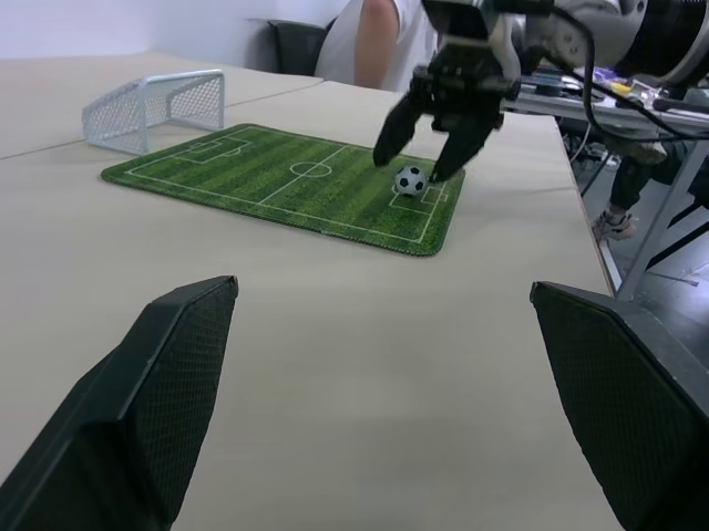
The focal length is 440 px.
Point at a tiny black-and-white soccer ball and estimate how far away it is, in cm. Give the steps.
Pixel: (410, 179)
Endpoints: (396, 183), (426, 179)
Apparent size = sqrt((426 - 396)**2 + (183 - 179)**2) = 30 px
Real size ~ 2.1 cm
Depth = focal length * real size / apparent size = 440 * 2.1 / 30 = 30.8 cm
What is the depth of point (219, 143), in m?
0.374
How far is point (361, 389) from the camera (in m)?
0.146
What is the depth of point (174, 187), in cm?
28.0
